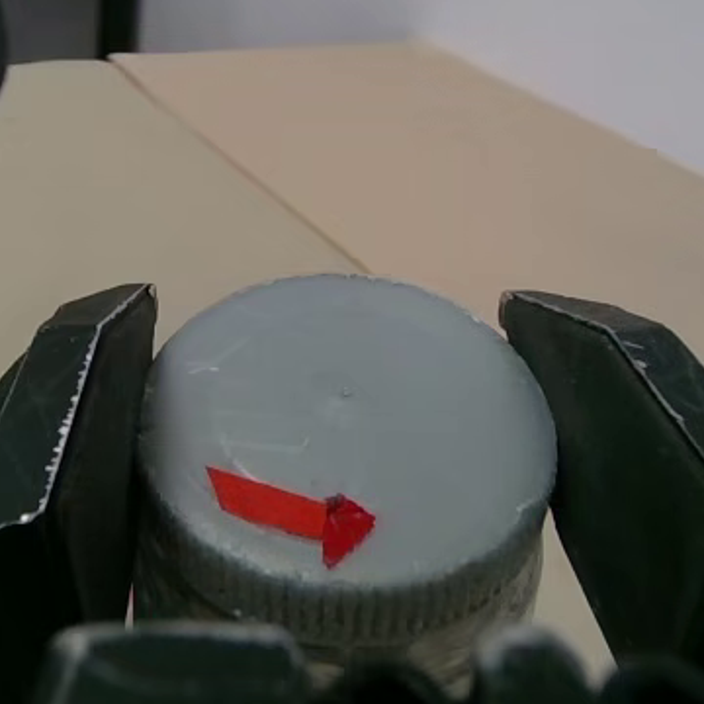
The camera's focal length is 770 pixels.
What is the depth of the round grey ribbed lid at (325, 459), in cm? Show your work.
Actual span ≈ 4.2 cm
Opposite edges: (141, 459), (554, 459)
Span in the image = 554 - 141 = 413 px
Distance from the camera = focal length · actual span / span in the image = 770 · 4.2 / 413 = 7.8 cm
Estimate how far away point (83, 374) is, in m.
0.071
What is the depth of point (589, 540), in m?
0.078
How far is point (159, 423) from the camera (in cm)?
8.1
